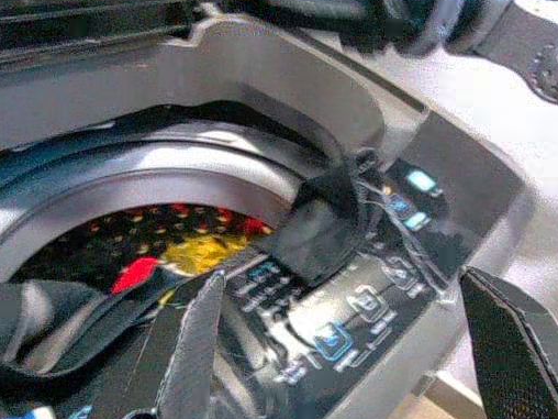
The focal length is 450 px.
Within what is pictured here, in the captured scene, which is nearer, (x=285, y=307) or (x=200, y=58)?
(x=285, y=307)

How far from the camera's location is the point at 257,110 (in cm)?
52.6

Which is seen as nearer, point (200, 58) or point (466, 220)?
point (466, 220)

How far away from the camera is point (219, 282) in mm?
107

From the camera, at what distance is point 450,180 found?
0.330 meters

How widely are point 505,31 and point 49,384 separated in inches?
11.87

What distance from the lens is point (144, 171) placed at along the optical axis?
0.519 m

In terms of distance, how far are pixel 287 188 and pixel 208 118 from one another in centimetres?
12.8

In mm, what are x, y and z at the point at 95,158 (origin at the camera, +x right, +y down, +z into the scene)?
(-200, -55, 489)

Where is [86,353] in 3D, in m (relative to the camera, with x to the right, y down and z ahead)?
(-0.069, 0.051, 0.157)

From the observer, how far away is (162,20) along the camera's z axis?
1.470 feet

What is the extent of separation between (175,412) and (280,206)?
0.485m

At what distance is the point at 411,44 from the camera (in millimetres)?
284

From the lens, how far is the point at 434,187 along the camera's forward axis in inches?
12.21

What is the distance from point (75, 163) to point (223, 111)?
0.176 metres

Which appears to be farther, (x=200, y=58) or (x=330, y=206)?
(x=200, y=58)

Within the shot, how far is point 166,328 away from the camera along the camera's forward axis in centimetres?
8.2

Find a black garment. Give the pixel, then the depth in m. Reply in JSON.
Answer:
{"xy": [319, 223], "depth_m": 0.267}
